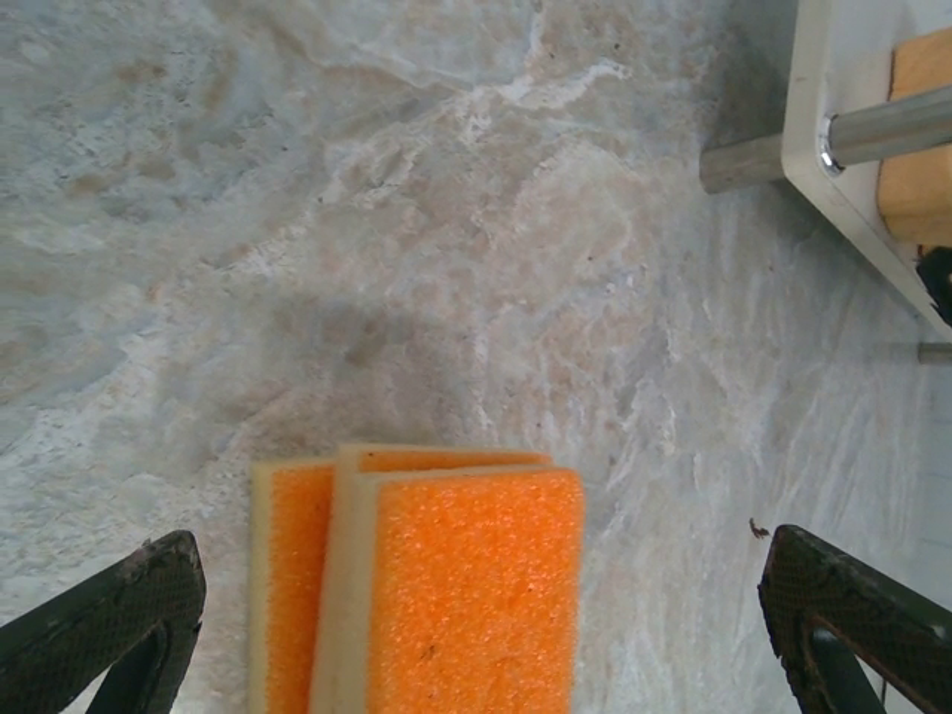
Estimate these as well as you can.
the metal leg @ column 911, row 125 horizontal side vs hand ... right
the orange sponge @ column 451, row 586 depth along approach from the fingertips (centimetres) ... 3
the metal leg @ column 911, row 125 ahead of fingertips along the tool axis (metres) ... 0.20
